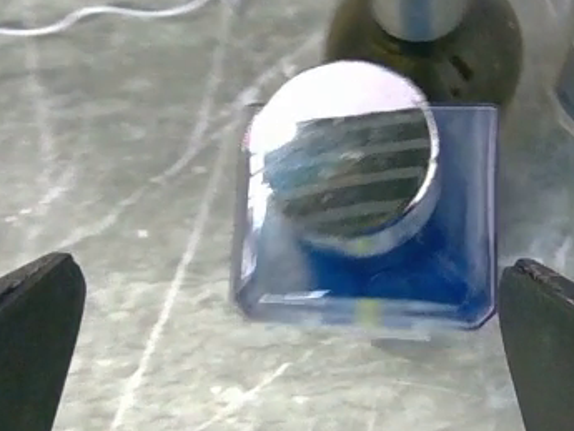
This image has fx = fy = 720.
If I'm looking through this camera, how far away is the spot at pixel x=569, y=138?
a) 1786 mm
b) 426 mm
c) 872 mm
=> b
Kindly provide the distance between the spot at pixel x=108, y=245 and the spot at pixel x=15, y=335.
a) 172 mm
b) 355 mm
=> b
What's the distance to the spot at pixel x=400, y=425 from the camera position?
a) 415 mm
b) 901 mm
=> a
Farther one, the spot at pixel x=125, y=82 or the spot at pixel x=563, y=425?
a) the spot at pixel x=563, y=425
b) the spot at pixel x=125, y=82
=> b
camera distance: the spot at pixel x=108, y=245 less than the spot at pixel x=15, y=335?
a) Yes
b) No
=> b
Estimate the distance from the camera to the spot at pixel x=553, y=351.
a) 68 mm
b) 115 mm
=> b
